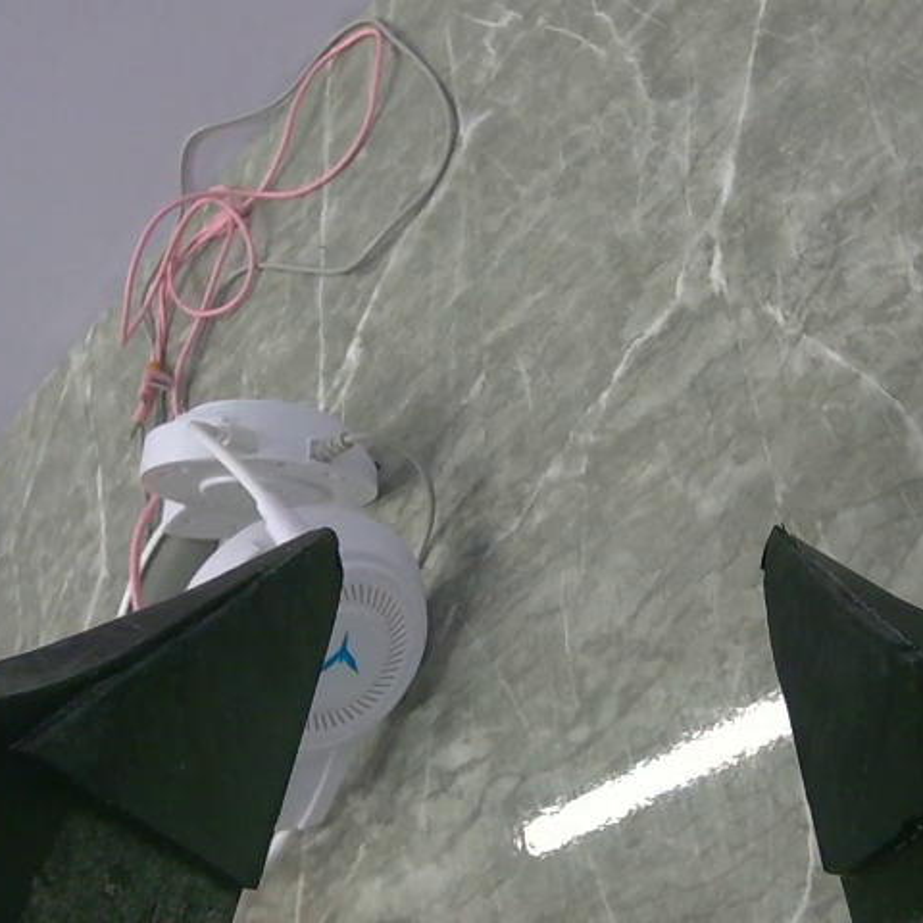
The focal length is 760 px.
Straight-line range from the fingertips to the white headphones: 6.7 inches.
